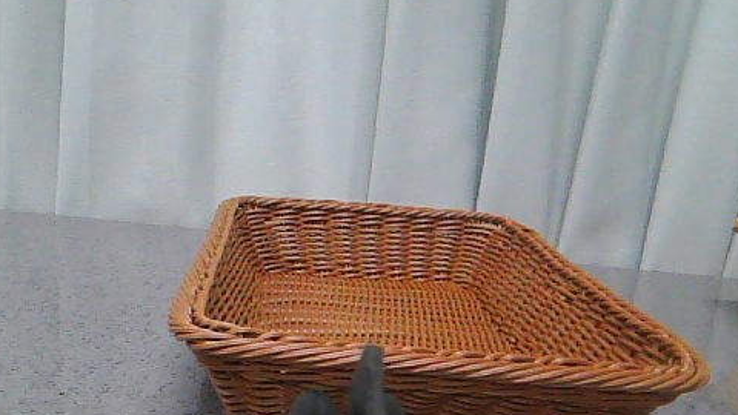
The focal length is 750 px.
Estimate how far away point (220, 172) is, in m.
0.778
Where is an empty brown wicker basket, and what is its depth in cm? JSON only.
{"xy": [429, 358], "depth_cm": 30.6}
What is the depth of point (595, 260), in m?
0.827
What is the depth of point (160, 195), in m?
0.780
